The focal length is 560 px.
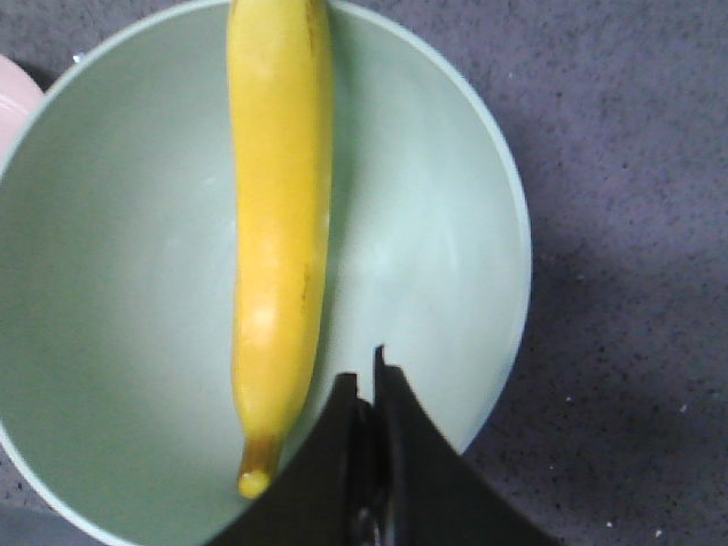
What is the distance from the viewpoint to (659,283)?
26.9 cm

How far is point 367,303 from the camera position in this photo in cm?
27.5

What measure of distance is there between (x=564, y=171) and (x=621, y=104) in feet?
0.15

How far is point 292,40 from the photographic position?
18.9 centimetres

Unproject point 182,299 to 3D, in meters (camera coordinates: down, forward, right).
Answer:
(0.013, 0.276, -0.088)

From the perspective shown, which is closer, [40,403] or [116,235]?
[40,403]

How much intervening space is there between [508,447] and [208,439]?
134 mm

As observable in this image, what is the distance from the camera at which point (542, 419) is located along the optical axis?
0.26m

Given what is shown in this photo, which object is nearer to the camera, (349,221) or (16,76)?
(349,221)

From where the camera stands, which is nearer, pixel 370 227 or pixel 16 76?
pixel 370 227

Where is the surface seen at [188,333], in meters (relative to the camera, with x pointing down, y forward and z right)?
(0.029, 0.272, -0.084)

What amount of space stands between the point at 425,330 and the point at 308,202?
7.8cm

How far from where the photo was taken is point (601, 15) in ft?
0.99

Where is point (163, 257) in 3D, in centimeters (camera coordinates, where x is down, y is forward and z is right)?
(-0.8, 27.4, -9.7)

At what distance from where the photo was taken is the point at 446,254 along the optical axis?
251mm

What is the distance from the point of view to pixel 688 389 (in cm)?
25.8

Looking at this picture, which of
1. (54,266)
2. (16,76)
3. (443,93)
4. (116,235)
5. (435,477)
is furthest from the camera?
(16,76)

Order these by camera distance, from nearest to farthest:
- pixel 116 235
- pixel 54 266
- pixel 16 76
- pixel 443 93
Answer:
pixel 443 93 < pixel 54 266 < pixel 116 235 < pixel 16 76

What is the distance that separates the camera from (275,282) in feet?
0.74

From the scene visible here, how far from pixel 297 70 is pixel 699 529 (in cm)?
24.9

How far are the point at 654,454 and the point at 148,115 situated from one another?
0.26m

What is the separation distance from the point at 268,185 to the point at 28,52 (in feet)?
0.77

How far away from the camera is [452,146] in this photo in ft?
0.72
